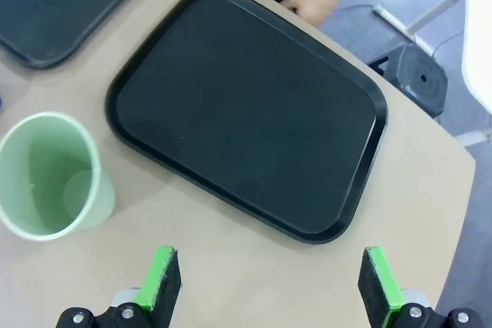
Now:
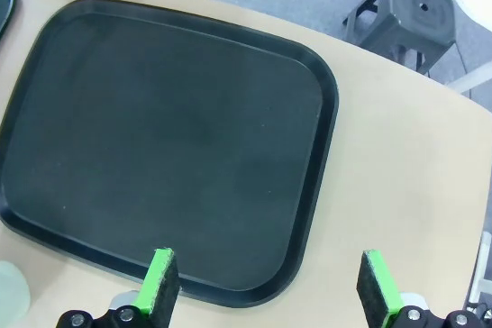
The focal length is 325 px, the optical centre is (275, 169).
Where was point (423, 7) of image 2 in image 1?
[423, 78]
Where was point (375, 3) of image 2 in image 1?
[380, 66]
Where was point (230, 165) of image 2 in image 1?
[313, 142]
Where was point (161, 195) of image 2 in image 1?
[263, 149]
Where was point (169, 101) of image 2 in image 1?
[280, 87]
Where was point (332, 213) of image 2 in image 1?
[370, 193]
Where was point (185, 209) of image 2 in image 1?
[278, 163]
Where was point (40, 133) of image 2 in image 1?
[167, 74]
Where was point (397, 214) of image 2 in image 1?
[408, 206]
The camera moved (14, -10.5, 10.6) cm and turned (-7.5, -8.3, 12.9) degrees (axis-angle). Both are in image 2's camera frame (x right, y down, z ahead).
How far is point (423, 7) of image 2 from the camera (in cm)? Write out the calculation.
In image 1: (423, 78)
Lens distortion: too large to triangulate
Depth by eye: about 89.7 cm
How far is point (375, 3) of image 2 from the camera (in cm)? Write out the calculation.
In image 1: (380, 66)
Lens distortion: too large to triangulate
Depth by eye: about 105.4 cm
